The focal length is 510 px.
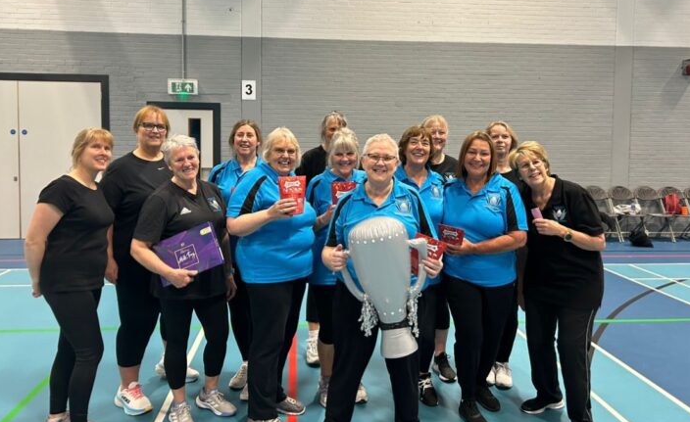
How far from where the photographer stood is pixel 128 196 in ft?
10.5

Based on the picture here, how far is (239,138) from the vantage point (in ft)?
12.9

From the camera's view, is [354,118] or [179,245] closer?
[179,245]

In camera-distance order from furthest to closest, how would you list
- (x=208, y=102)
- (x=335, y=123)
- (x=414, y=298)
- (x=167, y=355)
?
(x=208, y=102), (x=335, y=123), (x=167, y=355), (x=414, y=298)

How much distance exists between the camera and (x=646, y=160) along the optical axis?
10661 mm

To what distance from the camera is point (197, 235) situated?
2916 millimetres

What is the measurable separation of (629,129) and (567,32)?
7.87 ft

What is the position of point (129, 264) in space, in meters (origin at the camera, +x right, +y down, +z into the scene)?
(-1.39, 0.35, 3.29)

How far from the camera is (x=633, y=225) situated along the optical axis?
1062 centimetres

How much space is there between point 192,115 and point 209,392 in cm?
749

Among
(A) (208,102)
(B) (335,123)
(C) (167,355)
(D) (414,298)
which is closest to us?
(D) (414,298)

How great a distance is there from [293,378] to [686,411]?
9.30ft

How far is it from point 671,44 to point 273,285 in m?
11.1

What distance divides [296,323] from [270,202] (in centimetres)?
89

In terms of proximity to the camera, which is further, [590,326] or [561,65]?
[561,65]

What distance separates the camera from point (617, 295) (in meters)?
6.45

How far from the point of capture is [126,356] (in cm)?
349

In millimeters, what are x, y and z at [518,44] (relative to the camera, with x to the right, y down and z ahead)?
(3521, -3374, 10269)

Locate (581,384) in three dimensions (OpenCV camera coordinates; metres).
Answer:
(1.43, 1.05, 3.07)

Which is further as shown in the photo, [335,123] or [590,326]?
[335,123]

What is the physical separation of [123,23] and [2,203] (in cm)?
422

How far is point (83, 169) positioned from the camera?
290cm

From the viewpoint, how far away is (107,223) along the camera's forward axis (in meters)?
2.92
